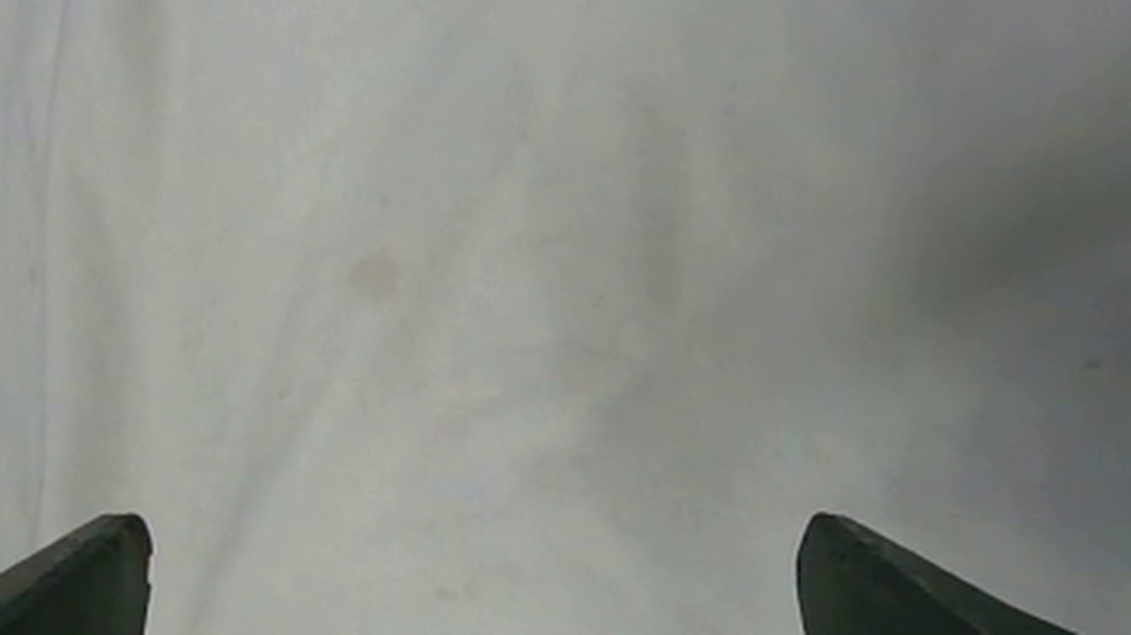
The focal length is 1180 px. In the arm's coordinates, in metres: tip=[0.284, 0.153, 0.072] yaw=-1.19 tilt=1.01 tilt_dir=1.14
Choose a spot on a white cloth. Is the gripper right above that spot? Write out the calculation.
White cloth: at (476, 139)
Where the gripper would land: (746, 459)
Offset right in the image ≈ -0.058 m
Offset up in the image ≈ 0.050 m
Image right, in the arm's axes = (cos(yaw), sin(yaw)) = (cos(-1.19), sin(-1.19)) = (0.372, -0.928)
Image up, in the arm's axes = (-sin(yaw), cos(yaw)) = (0.928, 0.372)
Move = offset right × image right + offset up × image up = -0.058 × (0.372, -0.928) + 0.050 × (0.928, 0.372) = (0.025, 0.072) m
New position = tip + move = (0.284, 0.153) + (0.025, 0.072) = (0.309, 0.225) m
Length of the move = √(0.025² + 0.072²) = 0.076 m
Lined up (within 0.02 m)? 0.076 ≥ 0.02, so no
